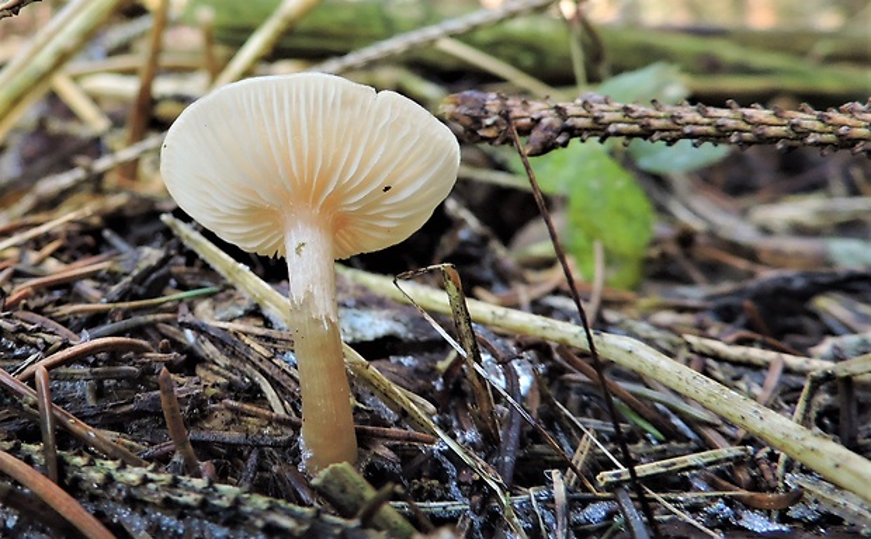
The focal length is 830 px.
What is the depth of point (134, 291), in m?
0.125
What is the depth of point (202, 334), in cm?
11.8
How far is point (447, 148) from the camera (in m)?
0.103
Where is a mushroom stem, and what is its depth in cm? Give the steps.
Position in the image: (318, 343)
Endpoints: (306, 214), (329, 463)
Span in the image = √((329 - 306)² + (463 - 214)²) = 250 px
Physical span ≈ 3.2 cm
Distance = focal length · physical span / span in the image = 830 · 3.2 / 250 = 10.6 cm
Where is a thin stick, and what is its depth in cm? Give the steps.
Position in the image: (587, 334)
Endpoints: (509, 121), (655, 536)
Span in the image = √((655 - 509)² + (536 - 121)²) = 440 px
Physical span ≈ 4.8 cm
Distance = focal length · physical span / span in the image = 830 · 4.8 / 440 = 9.1 cm
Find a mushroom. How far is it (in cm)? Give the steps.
Position in the image: (309, 202)
Endpoints: (292, 76), (346, 461)
Span in the image = √((346 - 292)² + (461 - 76)²) = 389 px
Physical span ≈ 4.9 cm
Distance = focal length · physical span / span in the image = 830 · 4.9 / 389 = 10.5 cm
